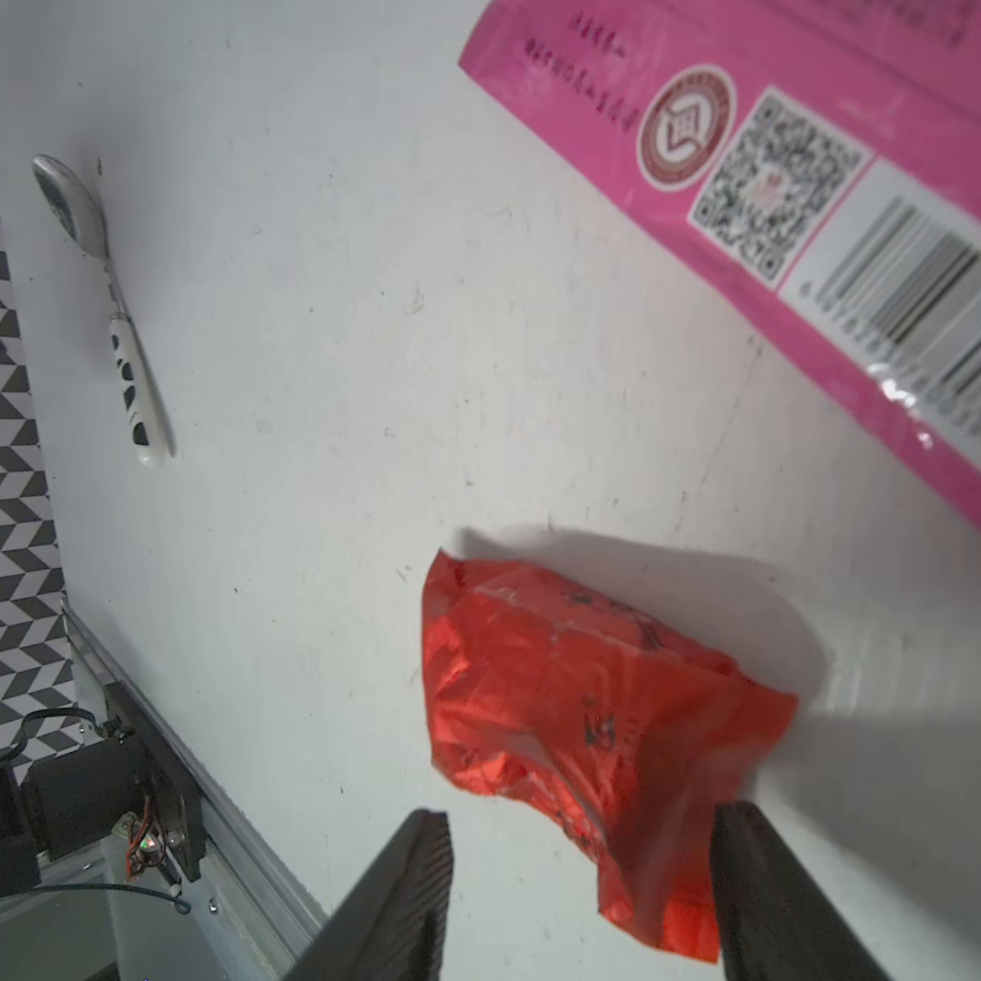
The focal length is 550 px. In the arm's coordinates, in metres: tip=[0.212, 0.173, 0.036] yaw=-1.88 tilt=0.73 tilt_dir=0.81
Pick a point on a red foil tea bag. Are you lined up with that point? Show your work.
Red foil tea bag: pixel (571, 696)
Where the gripper would land if lowered straight down: (557, 810)
Gap right in the image ≈ -0.002 m
Gap up in the image ≈ 0.016 m
Image right, in the arm's axes = (cos(yaw), sin(yaw)) = (cos(-1.88), sin(-1.88)) = (-0.304, -0.953)
Image up, in the arm's axes = (-sin(yaw), cos(yaw)) = (0.953, -0.304)
Move = gap right * image right + gap up * image up = -0.002 * (-0.304, -0.953) + 0.016 * (0.953, -0.304) = (0.016, -0.003) m
New position = tip + move = (0.212, 0.173) + (0.016, -0.003) = (0.228, 0.170) m
Length of the move = sqrt(0.016^2 + (-0.003)^2) = 0.016 m
Lined up (within 0.02 m)? 0.016 < 0.02, so yes
